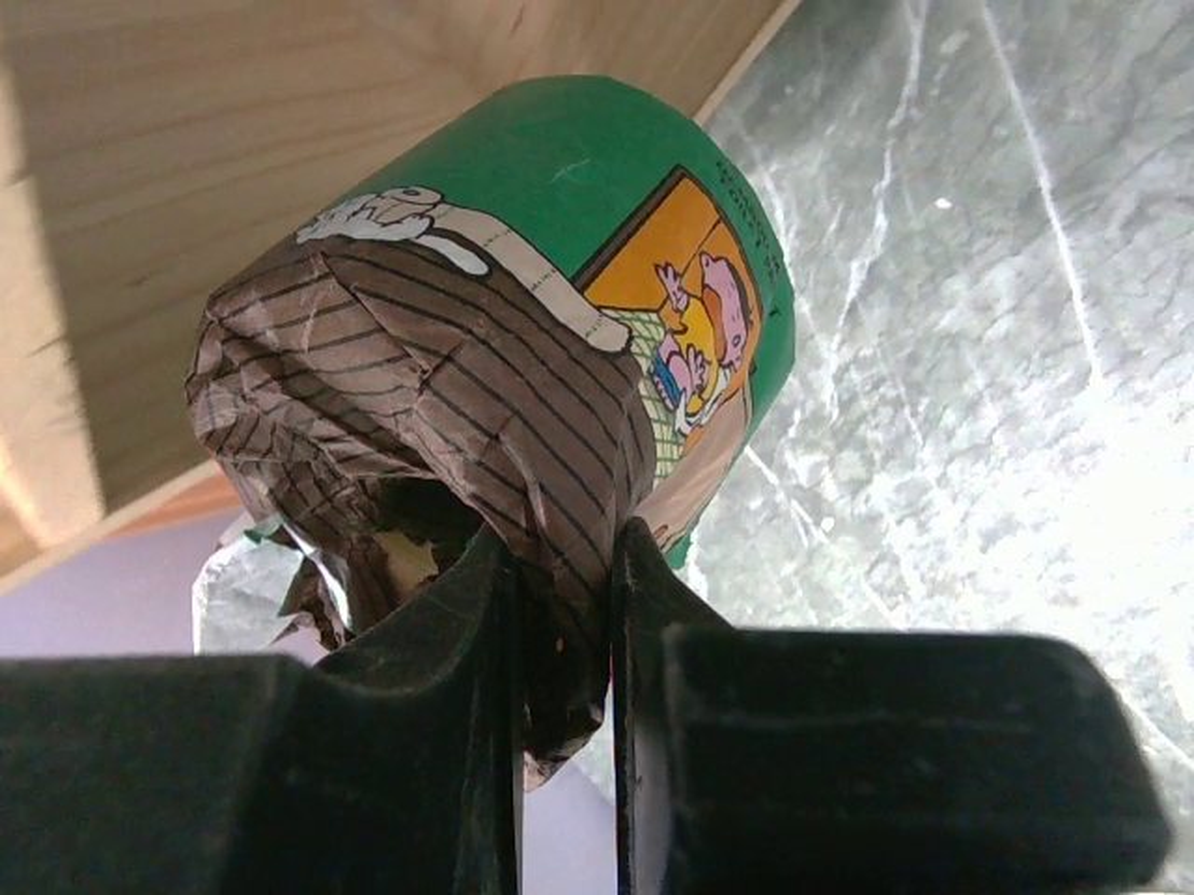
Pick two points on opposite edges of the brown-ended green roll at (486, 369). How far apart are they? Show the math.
True size ≈ 9.5 cm
Edges: (273, 248), (710, 498)
Size in the image = sqrt((710 - 273)^2 + (498 - 248)^2) = 503 px
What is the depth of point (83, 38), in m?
0.23
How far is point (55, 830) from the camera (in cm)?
3.0
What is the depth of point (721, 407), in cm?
14.4
